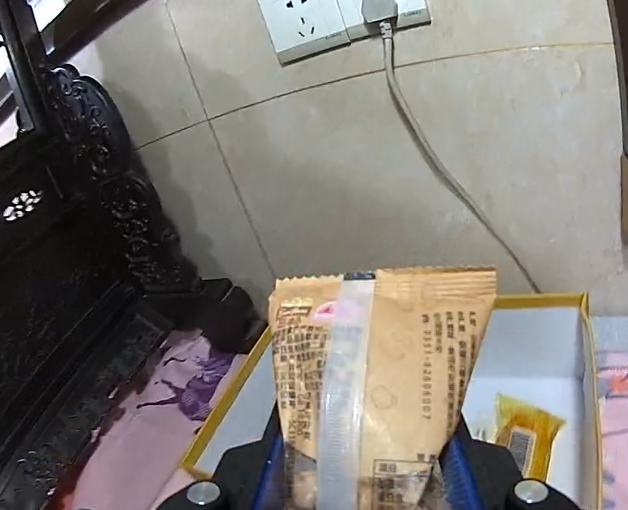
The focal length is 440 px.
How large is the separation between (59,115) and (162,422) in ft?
1.51

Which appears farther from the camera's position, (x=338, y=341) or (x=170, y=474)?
(x=170, y=474)

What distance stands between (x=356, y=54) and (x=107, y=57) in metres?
0.38

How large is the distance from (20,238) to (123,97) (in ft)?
0.81

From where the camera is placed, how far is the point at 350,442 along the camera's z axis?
0.293ft

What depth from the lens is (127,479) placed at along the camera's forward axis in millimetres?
486

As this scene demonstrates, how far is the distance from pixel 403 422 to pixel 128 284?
65.1 cm

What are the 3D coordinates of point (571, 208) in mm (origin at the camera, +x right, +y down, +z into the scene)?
(276, -57, 412)

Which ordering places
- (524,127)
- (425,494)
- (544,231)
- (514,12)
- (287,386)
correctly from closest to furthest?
1. (425,494)
2. (287,386)
3. (514,12)
4. (524,127)
5. (544,231)

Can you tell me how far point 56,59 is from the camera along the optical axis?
22.13 inches

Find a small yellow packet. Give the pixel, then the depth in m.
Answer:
[523, 431], 0.315 m

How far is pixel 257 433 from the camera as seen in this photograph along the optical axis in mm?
419

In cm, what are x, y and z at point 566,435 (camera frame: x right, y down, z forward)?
(23.8, 16.9, 33.8)

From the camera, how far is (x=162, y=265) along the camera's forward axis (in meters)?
0.61

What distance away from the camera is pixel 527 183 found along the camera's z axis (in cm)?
42.1

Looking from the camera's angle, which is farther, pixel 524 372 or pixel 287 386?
pixel 524 372

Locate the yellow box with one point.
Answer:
[583,403]

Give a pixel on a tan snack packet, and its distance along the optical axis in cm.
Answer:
[381, 389], 9.5 cm

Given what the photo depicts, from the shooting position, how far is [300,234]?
58.5 cm

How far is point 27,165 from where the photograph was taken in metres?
0.51
